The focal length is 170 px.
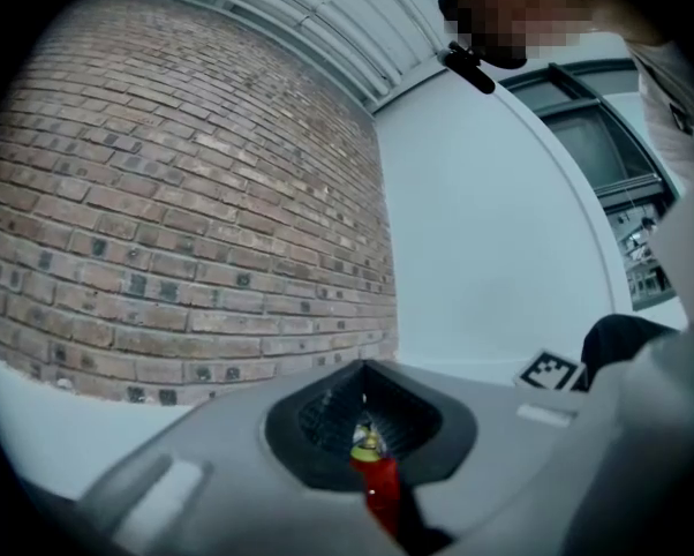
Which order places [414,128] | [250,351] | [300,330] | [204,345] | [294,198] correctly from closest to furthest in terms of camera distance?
[204,345]
[250,351]
[300,330]
[294,198]
[414,128]

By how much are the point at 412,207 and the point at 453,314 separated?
0.66 metres

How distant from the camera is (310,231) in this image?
60.4 cm

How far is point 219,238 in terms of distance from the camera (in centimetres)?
38.6

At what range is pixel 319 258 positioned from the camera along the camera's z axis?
0.61 m

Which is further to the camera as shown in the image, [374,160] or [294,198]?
[374,160]

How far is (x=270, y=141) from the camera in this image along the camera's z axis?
52.9 centimetres

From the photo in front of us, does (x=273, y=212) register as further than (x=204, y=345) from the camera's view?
Yes

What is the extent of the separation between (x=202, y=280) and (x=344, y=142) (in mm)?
1024

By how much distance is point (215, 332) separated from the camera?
0.34 metres

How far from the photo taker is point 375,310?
782 mm

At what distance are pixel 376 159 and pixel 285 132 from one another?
0.79m

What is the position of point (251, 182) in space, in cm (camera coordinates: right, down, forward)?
(-29.9, -29.6, 46.8)

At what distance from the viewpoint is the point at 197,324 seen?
32.0cm

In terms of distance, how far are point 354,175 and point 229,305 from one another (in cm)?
86.6

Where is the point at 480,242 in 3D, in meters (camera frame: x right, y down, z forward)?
(0.623, -0.165, 0.684)

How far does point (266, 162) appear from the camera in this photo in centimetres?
51.2
